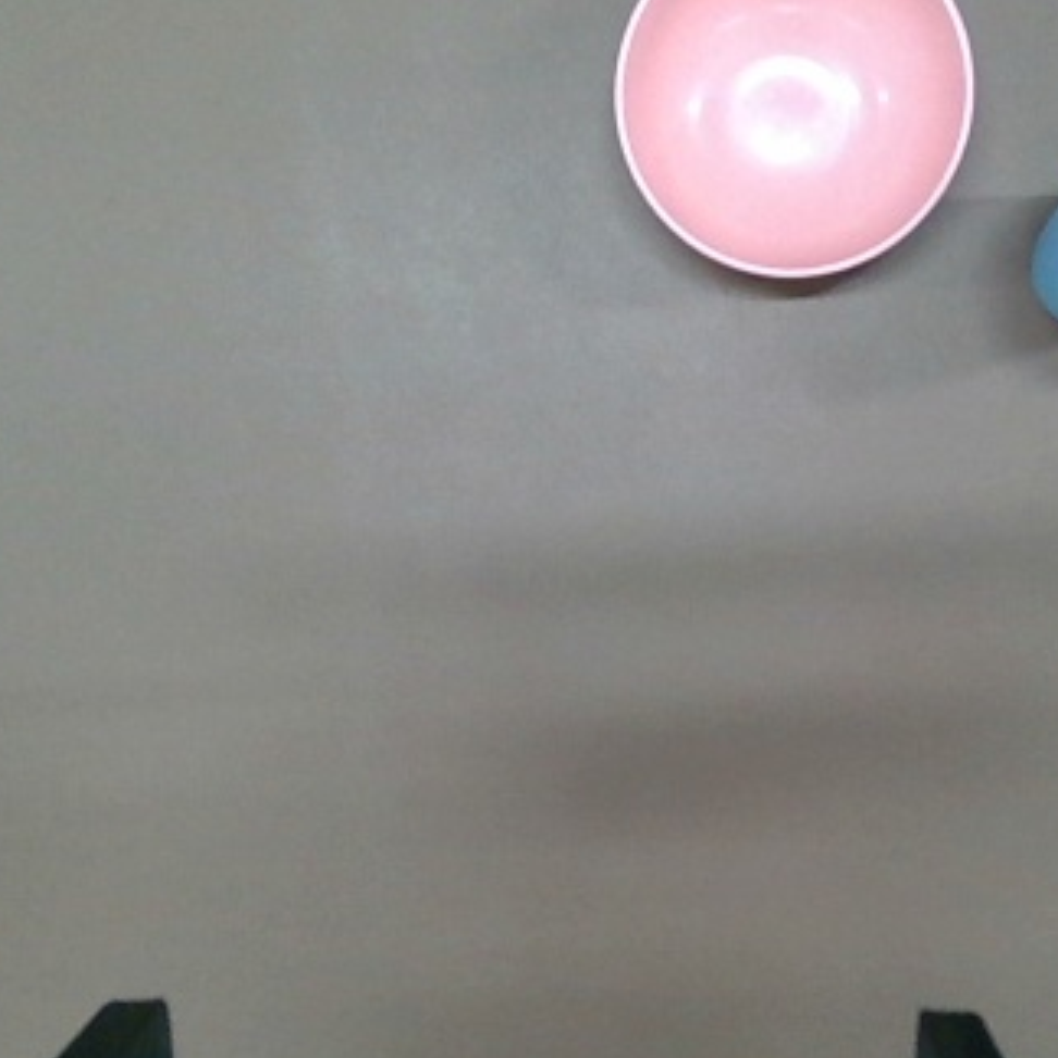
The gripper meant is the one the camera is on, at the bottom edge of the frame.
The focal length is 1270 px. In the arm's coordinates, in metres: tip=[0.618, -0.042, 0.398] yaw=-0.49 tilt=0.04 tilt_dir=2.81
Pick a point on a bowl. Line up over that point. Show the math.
Bowl: at (795, 66)
Where the gripper would land: (642, 600)
Gap right in the image ~ 0.067 m
Gap up in the image ~ 0.221 m
Image right, in the arm's axes = (cos(yaw), sin(yaw)) = (cos(-0.49), sin(-0.49)) = (0.882, -0.471)
Image up, in the arm's axes = (-sin(yaw), cos(yaw)) = (0.471, 0.882)
Move = gap right * image right + gap up * image up = 0.067 * (0.882, -0.471) + 0.221 * (0.471, 0.882) = (0.163, 0.163) m
Target = tip + move = (0.618, -0.042) + (0.163, 0.163) = (0.781, 0.121) m
Distance to move = sqrt(0.163**2 + 0.163**2) = 0.231 m
Already lined up (within 0.02 m)? 0.231 >= 0.02, so no
